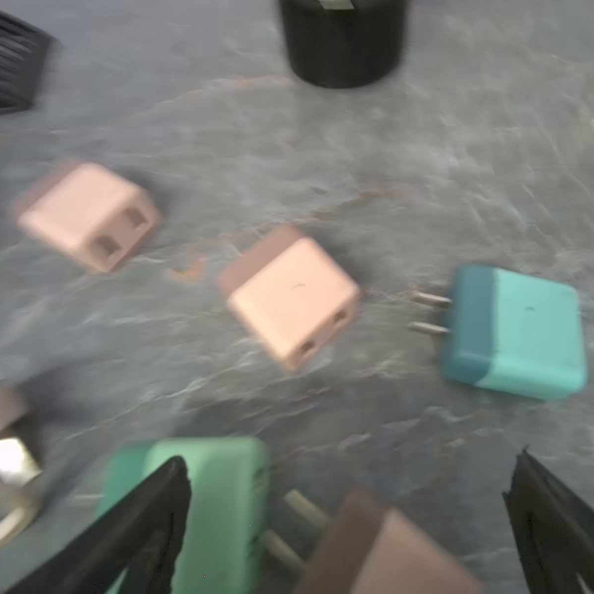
The side of the gripper that the pink plug at (293, 298) is on is the left.
Seen from the hand camera, aiming at the teal plug at (518, 334) calls for a shift up.
Aligning the claw with the brownish-pink plug at (384, 550) in the gripper's frame takes eleven millimetres right and eighteen millimetres down.
Measured at the fingertips, my distance to the green plug at (220, 509) is forty-two millimetres.
Relative to the gripper, the teal plug at (518, 334) is on the right.
Depth-wise, along the approach, the pink plug at (293, 298) lies in front of the fingers by fifty-seven millimetres.
Along the tool axis, the teal plug at (518, 334) sits beyond the tool tip by forty-four millimetres.
